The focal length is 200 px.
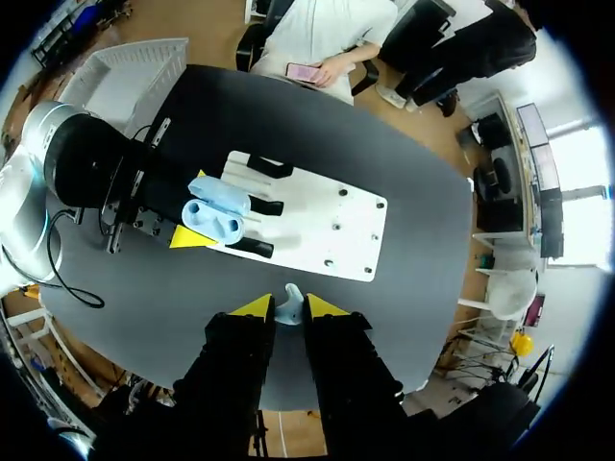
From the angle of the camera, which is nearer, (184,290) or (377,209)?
(184,290)

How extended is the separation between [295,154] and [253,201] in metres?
0.117

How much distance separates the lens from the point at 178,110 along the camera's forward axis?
0.289 metres

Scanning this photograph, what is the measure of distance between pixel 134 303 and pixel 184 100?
38.6 centimetres

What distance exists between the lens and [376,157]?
0.374m

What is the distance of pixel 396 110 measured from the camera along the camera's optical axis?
133.6 centimetres

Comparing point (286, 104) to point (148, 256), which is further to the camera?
point (286, 104)

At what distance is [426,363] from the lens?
0.396 m

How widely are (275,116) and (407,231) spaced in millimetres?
348

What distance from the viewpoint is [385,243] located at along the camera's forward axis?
0.366m

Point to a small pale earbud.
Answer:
[287,303]

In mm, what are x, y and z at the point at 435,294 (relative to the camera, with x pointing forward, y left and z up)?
(402, -350, -177)

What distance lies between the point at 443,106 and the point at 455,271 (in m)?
2.057

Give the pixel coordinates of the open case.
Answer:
[217, 215]

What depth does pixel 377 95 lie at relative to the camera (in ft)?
4.281

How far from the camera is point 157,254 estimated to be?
0.271m

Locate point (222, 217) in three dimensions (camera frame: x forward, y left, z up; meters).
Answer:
(0.139, 0.053, 0.005)

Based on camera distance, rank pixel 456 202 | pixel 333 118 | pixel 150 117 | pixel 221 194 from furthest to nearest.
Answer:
pixel 456 202
pixel 333 118
pixel 150 117
pixel 221 194

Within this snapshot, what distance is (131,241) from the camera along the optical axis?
0.851 ft
